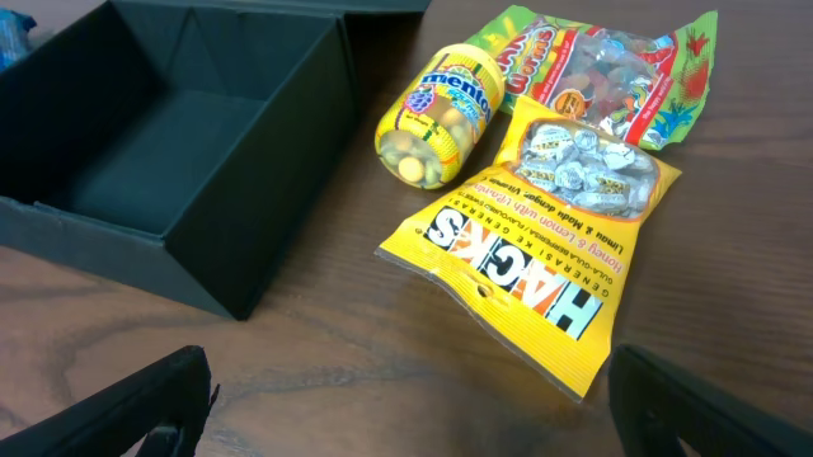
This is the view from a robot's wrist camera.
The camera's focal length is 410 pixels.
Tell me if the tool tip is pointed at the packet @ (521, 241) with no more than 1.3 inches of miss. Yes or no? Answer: No
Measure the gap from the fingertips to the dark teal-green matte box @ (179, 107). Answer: 13.6 inches
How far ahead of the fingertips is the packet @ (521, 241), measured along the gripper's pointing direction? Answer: 4.1 inches
